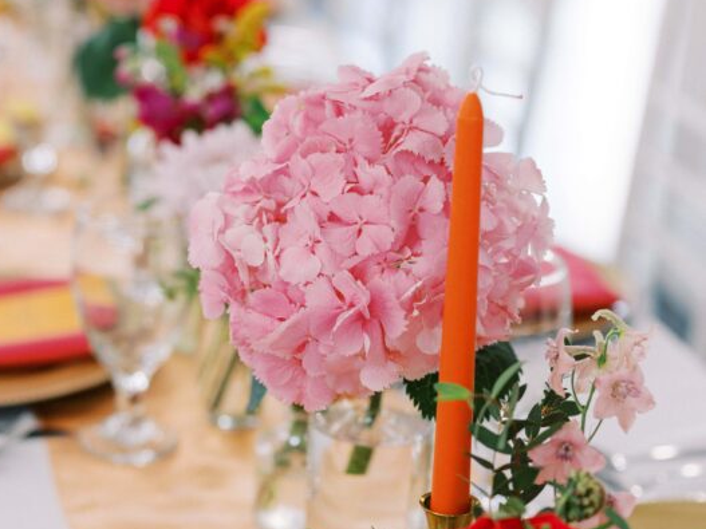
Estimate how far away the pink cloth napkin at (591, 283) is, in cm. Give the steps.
Edge pixels: (559, 247), (580, 319)
True size: about 7.2 cm
Size in the image = sqrt((580 - 559)^2 + (319 - 247)^2) = 75 px
Focal length: about 1760 px
Depth = focal length * true size / size in the image = 1760 * 7.2 / 75 = 169.0 cm
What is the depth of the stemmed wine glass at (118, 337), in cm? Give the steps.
Edge pixels: (121, 208), (134, 467)
True size: about 20.8 cm
Size in the image = sqrt((134 - 121)^2 + (467 - 208)^2) = 259 px
Depth = focal length * true size / size in the image = 1760 * 20.8 / 259 = 141.3 cm
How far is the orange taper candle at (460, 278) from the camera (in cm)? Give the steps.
Edge pixels: (465, 97), (449, 519)
True size: about 21.2 cm
Size in the image = sqrt((465 - 449)^2 + (519 - 97)^2) = 422 px
Depth = focal length * true size / size in the image = 1760 * 21.2 / 422 = 88.4 cm
